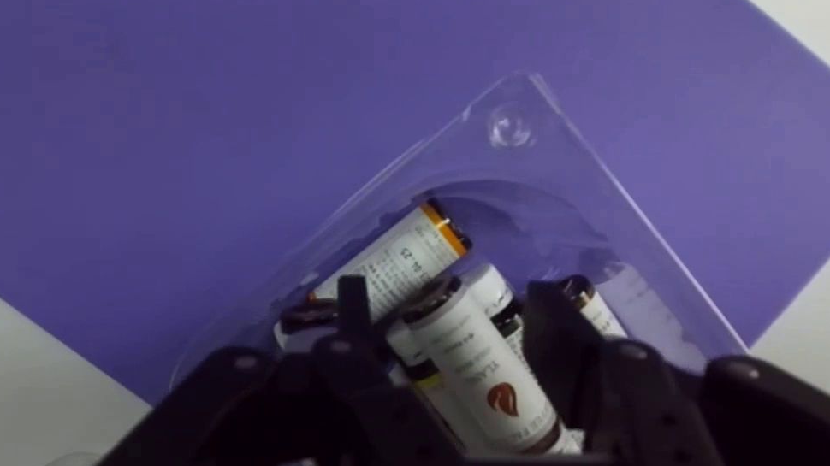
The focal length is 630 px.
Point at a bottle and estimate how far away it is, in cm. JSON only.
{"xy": [459, 339], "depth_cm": 19.4}
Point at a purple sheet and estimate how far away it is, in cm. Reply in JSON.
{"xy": [159, 91], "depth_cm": 24.0}
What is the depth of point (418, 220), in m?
0.21
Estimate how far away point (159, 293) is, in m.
0.25
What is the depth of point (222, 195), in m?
0.24
